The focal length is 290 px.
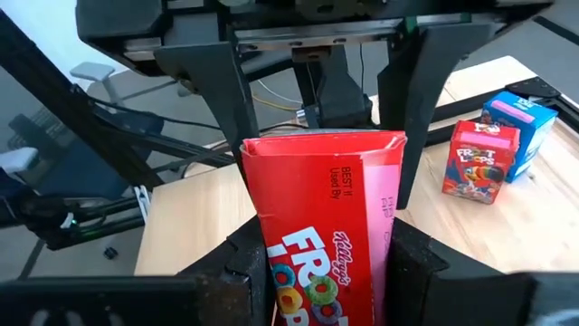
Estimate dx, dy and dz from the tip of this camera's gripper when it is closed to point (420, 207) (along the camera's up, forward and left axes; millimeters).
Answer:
(-52, 365, -192)

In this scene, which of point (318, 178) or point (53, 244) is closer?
point (318, 178)

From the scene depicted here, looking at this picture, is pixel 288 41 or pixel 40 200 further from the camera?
pixel 40 200

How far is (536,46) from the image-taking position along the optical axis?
2046 mm

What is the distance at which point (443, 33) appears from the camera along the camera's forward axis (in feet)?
0.360

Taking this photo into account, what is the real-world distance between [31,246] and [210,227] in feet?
7.375

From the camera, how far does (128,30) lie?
0.103 m

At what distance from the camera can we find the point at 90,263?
1665 millimetres

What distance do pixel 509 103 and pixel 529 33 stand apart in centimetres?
243.2

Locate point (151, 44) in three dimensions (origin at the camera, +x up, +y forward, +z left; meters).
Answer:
(0.047, 0.115, 0.057)

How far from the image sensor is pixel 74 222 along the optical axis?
1.980ft

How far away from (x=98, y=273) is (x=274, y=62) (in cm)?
157.9

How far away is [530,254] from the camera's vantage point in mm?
390

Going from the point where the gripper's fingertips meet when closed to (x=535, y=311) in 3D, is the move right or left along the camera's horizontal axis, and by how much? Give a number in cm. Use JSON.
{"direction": "right", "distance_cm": 1.9}

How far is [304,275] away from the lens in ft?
0.255

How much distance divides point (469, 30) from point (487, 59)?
2473mm

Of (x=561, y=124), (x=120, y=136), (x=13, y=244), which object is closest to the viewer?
(x=120, y=136)

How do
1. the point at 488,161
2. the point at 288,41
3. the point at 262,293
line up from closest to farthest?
1. the point at 262,293
2. the point at 288,41
3. the point at 488,161

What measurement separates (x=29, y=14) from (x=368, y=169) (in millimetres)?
3064

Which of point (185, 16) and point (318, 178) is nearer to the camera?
point (318, 178)

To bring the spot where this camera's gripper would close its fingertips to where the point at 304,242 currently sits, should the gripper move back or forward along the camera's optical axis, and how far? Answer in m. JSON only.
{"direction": "back", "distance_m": 0.034}

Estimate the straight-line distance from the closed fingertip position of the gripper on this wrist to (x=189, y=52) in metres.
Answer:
0.078

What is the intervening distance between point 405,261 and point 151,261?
36.0 centimetres

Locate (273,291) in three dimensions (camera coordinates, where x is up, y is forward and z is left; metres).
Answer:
(-0.036, 0.082, 0.006)

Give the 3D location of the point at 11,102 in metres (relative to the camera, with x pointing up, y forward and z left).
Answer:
(0.245, 1.163, 1.136)

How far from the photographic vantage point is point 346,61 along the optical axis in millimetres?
439

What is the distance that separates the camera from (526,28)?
7.253 feet
